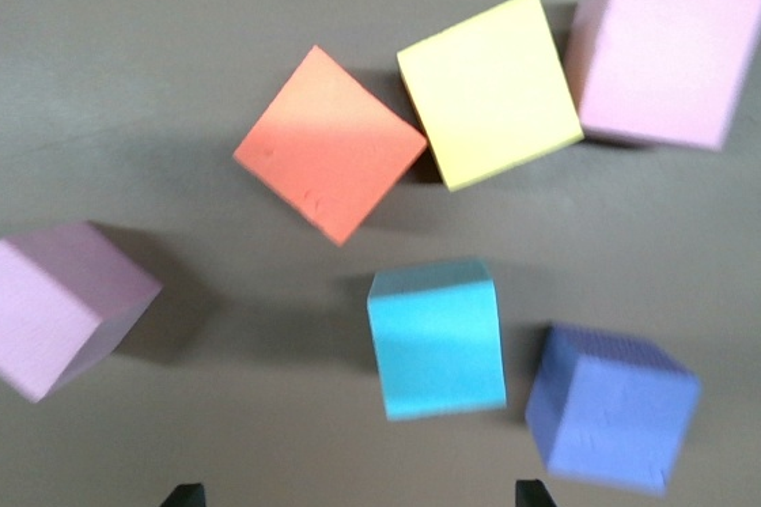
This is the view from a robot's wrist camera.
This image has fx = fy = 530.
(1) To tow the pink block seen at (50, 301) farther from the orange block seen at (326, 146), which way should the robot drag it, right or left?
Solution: left
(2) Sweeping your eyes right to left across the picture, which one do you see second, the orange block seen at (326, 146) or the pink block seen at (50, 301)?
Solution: the pink block
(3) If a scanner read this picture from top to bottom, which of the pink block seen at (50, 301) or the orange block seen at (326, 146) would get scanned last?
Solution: the pink block
